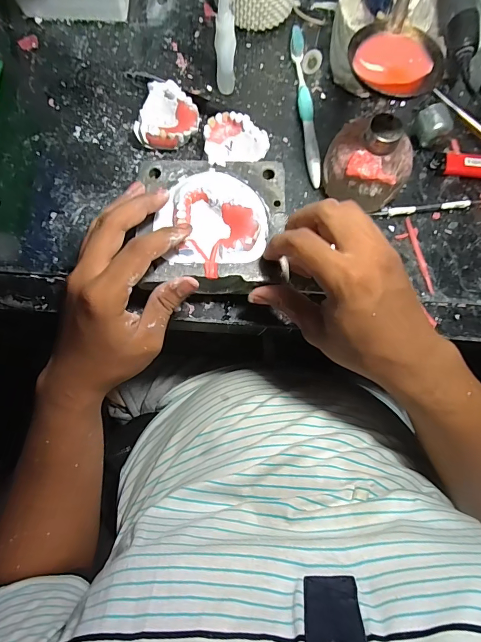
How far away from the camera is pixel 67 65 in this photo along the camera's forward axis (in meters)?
0.411

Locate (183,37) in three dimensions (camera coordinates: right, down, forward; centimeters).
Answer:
(-6.2, -30.3, 42.9)

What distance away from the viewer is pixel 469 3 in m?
0.404

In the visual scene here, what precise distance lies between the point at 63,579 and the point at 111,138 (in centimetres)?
42.3

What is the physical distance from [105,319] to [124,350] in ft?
0.094

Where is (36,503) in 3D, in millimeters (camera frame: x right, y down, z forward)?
(-180, 161, 303)

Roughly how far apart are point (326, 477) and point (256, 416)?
8.3 cm

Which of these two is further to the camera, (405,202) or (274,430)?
(405,202)

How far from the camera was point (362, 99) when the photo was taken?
0.417 meters

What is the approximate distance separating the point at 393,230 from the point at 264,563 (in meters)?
0.314

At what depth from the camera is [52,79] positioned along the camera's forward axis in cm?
40.5

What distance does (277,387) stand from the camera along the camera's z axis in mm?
362

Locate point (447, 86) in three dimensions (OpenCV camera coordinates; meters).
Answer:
(0.222, -0.248, 0.426)

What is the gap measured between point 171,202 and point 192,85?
0.558 ft

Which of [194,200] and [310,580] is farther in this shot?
[194,200]

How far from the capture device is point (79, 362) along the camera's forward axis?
0.270 metres

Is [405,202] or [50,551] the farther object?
[405,202]

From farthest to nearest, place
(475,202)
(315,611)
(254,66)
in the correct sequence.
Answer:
1. (254,66)
2. (475,202)
3. (315,611)

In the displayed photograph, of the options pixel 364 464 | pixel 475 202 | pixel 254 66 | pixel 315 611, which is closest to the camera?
pixel 315 611

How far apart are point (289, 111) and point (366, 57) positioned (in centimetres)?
11.7

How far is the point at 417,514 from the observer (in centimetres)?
25.9

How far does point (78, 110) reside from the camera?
396 millimetres

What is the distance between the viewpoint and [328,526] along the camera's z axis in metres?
0.250
